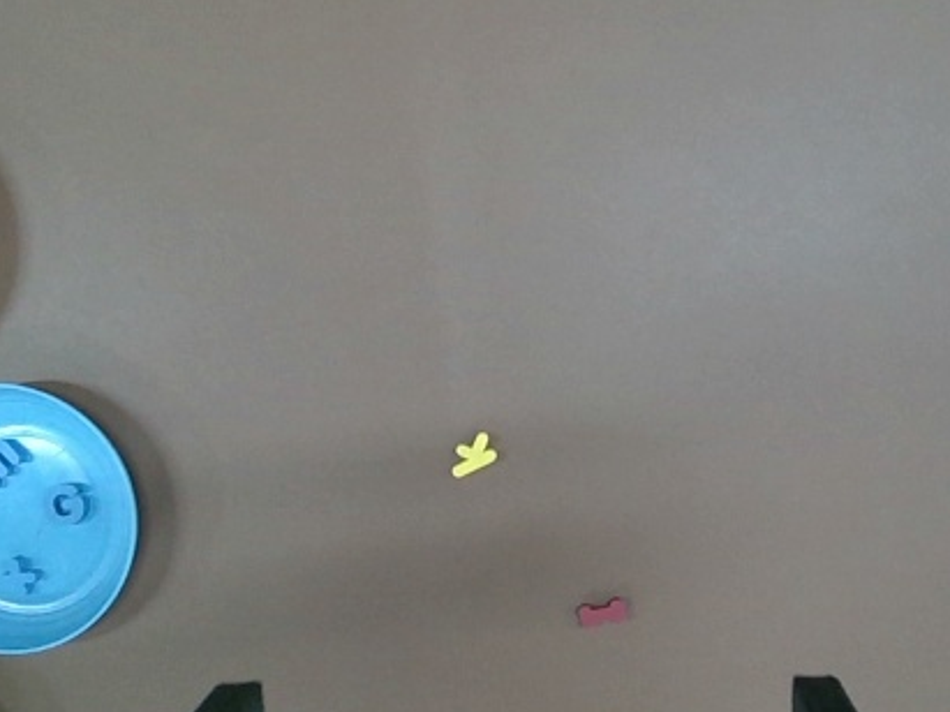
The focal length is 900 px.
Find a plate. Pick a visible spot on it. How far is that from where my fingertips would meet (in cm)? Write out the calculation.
Where the fingertips would meet: at (528, 694), depth ~ 16.4 cm
Plate: at (5, 498), depth ~ 65.8 cm
Forward = object depth - fingertip depth = 65.8 - 16.4 = 49.4 cm
Right of the fingertips ~ -42.1 cm
Down from the fingertips ~ 3.6 cm
Straight-line distance = sqrt(forward**2 + right**2 + down**2) = sqrt(49.4**2 + (-42.1)**2 + 3.6**2) = 65.0 cm
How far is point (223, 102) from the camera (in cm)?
63.5
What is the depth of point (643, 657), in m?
0.646
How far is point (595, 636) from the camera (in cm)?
64.7
